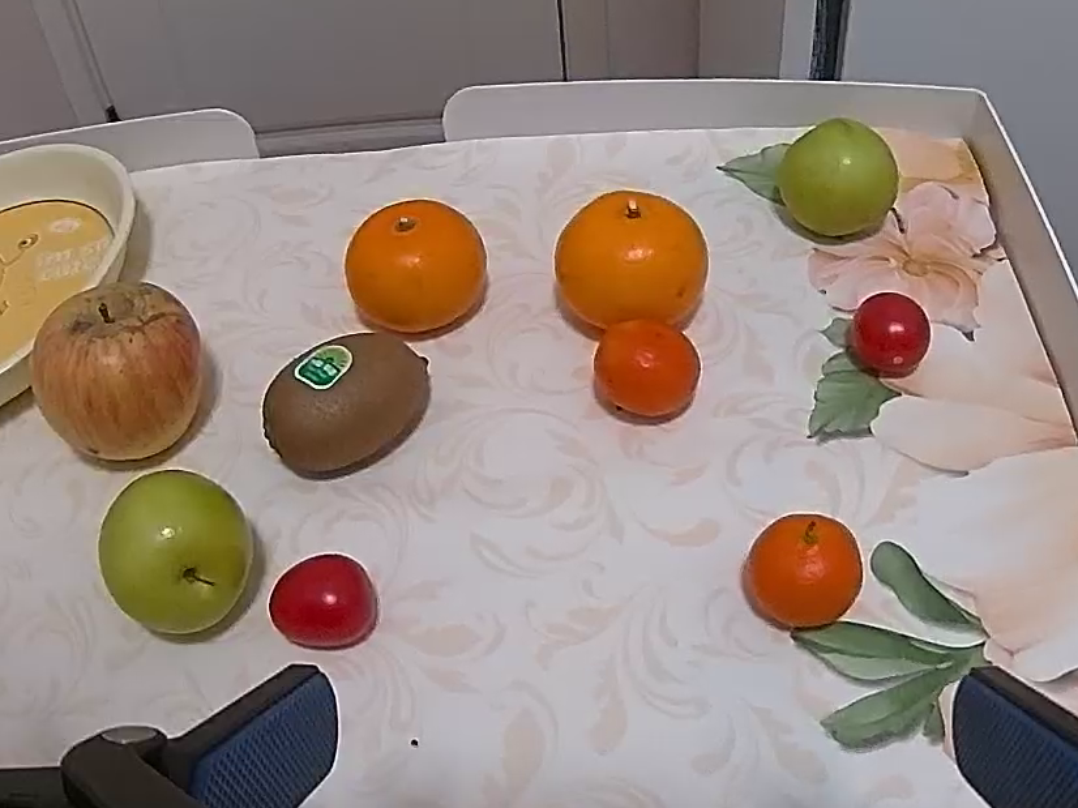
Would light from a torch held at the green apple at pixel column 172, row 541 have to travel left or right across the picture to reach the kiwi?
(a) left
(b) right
b

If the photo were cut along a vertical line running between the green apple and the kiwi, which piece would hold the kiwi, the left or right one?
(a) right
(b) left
a

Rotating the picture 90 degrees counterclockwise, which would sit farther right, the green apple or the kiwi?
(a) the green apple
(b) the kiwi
a

